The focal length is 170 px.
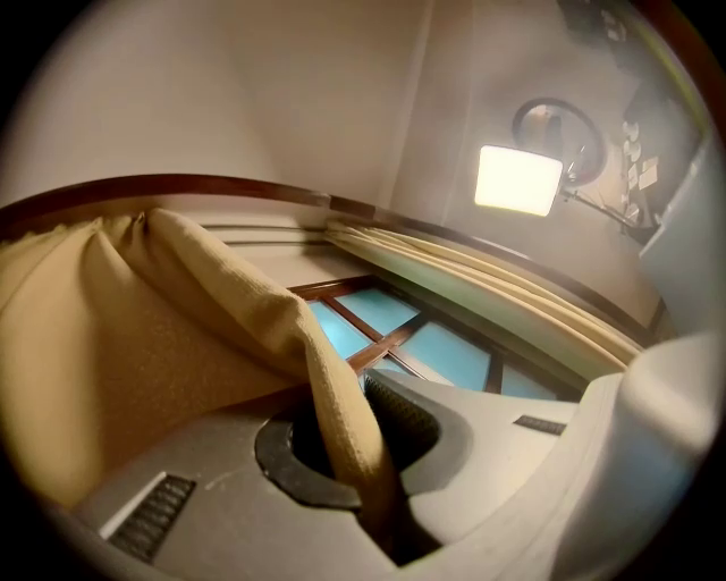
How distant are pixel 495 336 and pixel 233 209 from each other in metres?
1.059

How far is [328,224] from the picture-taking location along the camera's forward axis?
34.72 inches

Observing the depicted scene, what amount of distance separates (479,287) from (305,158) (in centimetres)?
132.2

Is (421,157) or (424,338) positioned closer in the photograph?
(424,338)

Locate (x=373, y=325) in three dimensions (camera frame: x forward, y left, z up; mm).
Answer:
(450, -33, -103)

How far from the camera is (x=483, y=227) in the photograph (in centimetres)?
119.9

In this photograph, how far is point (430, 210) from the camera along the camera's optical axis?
1539 mm

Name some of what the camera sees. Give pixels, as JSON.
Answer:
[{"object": "bright wall lamp", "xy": [518, 179]}]

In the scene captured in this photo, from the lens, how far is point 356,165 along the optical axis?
1.341m

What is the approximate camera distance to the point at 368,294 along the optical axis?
0.621m

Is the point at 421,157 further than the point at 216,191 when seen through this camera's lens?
Yes

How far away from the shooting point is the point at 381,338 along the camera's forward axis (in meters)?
0.402

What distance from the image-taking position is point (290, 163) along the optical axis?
97.6 centimetres

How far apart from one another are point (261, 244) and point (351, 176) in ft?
3.581

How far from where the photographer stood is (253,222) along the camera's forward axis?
2.085 ft

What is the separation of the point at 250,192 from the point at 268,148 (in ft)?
2.222

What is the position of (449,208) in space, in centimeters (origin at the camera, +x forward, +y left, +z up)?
(140.0, -81.7, 72.8)

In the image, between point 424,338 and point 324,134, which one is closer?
point 424,338
